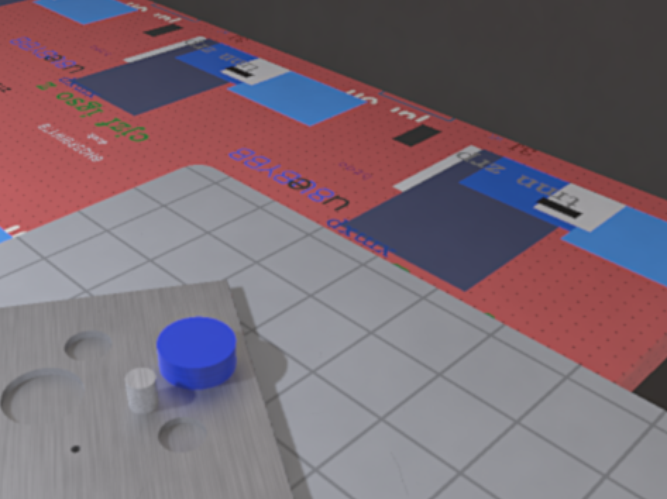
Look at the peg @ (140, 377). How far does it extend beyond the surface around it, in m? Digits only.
0.017
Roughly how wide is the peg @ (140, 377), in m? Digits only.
0.015
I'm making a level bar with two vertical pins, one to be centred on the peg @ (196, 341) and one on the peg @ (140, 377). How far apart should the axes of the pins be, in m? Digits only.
0.038
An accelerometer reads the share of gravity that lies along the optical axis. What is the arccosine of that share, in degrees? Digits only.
56
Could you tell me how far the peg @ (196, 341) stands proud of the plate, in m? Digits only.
0.015
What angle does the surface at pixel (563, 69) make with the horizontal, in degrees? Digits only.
90
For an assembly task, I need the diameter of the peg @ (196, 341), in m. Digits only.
0.040
